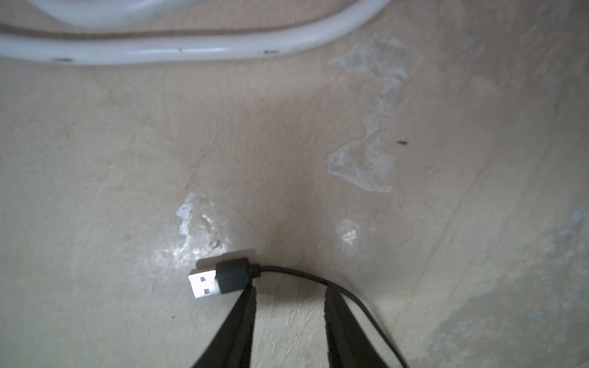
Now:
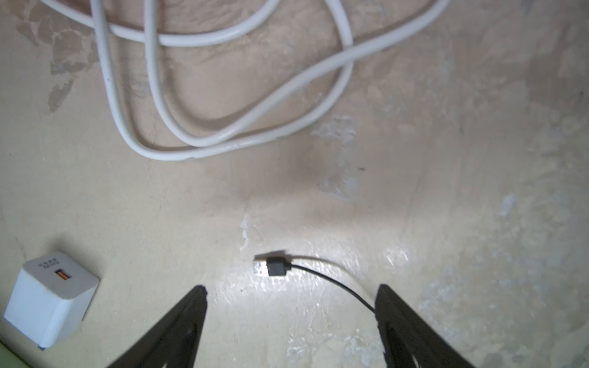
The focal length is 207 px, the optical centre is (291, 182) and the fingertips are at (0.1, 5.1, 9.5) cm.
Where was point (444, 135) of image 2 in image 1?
[533, 108]
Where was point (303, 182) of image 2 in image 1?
[302, 149]
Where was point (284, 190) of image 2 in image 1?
[265, 160]
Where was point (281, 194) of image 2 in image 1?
[259, 166]
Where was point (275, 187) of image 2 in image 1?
[249, 152]
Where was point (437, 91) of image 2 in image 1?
[546, 31]
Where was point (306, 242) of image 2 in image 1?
[292, 250]
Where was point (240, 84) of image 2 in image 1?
out of view
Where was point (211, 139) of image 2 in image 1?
[102, 12]
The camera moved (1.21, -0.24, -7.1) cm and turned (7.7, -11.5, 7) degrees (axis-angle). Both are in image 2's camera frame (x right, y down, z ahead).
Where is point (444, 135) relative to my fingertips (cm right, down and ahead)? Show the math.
Match in image 1: (533, 108)
Lens distortion: small
Corrected for the turn = (533, 108) rotated by (-7.7, 11.5, -7) degrees = (628, 82)
Parallax in x = 628 - 444 = 184 px
Pixels from centre = 628 - 291 = 337 px
Depth = (focal length × move right - pixels from centre × move ahead) / parallax = (207 × 1.21 - 337 × (-7.1)) / 184 = (250.47 - (-2392.7)) / 184 = 2643.17 / 184 = 14.4 cm
Right of the camera ≈ 10.8 cm
Down from the camera ≈ -3.1 cm
Offset = (right, down, depth) - fingertips = (10.8, -3.1, 14.4) - (0.1, 5.1, 9.5) = (10.7, -8.2, 4.9) cm
Is that point where the fingertips would close? no
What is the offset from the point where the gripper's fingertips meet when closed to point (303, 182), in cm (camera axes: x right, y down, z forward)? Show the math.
Match in image 1: (302, 149)
Lens distortion: small
Corrected for the turn = (302, 149) rotated by (-7.7, 11.5, -7) degrees = (342, 173)
Parallax in x = 342 - 303 = 39 px
Pixels from centre = 342 - 291 = 51 px
Depth = (focal length × move right - pixels from centre × move ahead) / parallax = (207 × 1.21 - 51 × (-7.1)) / 39 = (250.47 - (-362.1)) / 39 = 612.57 / 39 = 15.7 cm
Right of the camera = (x - centre x) × depth / focal length = (303 - 291) × 15.7 / 207 = 0.9 cm
Down from the camera = (y - centre y) × depth / focal length = (182 - 182) × 15.7 / 207 = 0.0 cm
Offset = (right, down, depth) - fingertips = (0.9, 0.0, 15.7) - (0.1, 5.1, 9.5) = (0.8, -5.1, 6.2) cm
Is that point where the fingertips would close? no
